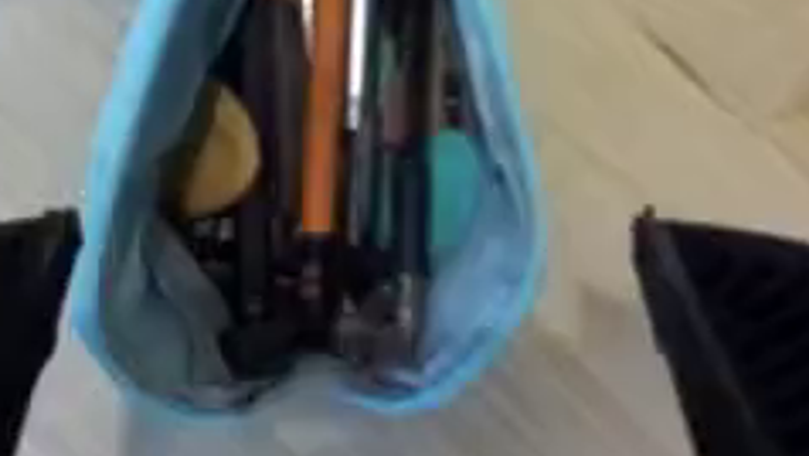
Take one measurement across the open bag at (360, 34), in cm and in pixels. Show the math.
True span: about 8.9 cm
Opposite edges: (142, 1), (508, 57)
Apparent span = sqrt((508 - 142)^2 + (57 - 1)^2) = 370 px
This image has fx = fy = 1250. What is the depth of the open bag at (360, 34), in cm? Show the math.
Depth = focal length * true span / apparent span = 1250 * 8.9 / 370 = 30.1 cm
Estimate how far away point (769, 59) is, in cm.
39.8
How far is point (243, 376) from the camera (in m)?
0.344
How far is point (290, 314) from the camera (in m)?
0.356
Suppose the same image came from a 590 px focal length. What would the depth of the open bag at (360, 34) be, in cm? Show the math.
Depth = focal length * true span / apparent span = 590 * 8.9 / 370 = 14.2 cm
